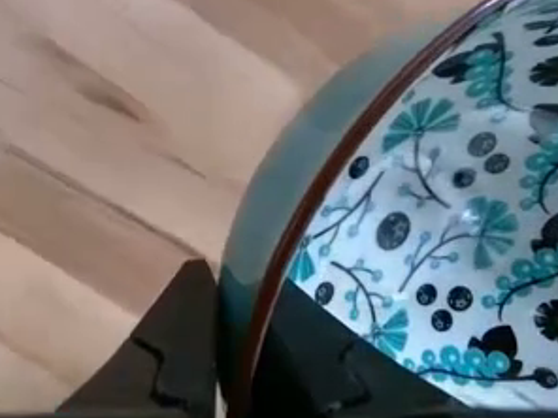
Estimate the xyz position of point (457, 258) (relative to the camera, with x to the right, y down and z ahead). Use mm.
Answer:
(45, 13, 171)

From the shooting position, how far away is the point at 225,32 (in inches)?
10.70

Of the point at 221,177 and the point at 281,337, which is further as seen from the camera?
the point at 221,177

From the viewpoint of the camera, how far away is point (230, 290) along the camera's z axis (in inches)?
3.61

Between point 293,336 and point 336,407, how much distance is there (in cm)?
1.6

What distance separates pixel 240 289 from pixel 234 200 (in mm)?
201

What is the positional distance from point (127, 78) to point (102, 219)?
67 mm

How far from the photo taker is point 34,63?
0.856ft

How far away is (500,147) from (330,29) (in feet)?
0.44

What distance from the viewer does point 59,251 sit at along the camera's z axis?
0.929 feet

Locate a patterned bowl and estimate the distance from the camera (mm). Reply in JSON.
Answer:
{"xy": [538, 198], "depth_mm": 172}

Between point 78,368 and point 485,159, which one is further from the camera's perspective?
point 78,368

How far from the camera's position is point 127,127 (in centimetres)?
27.4

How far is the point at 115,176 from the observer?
0.28 meters

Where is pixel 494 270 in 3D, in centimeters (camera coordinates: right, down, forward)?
(5.5, 1.6, 17.4)

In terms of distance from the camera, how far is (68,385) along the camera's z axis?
0.30 meters

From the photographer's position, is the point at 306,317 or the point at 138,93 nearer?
the point at 306,317

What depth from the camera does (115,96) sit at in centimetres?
27.0
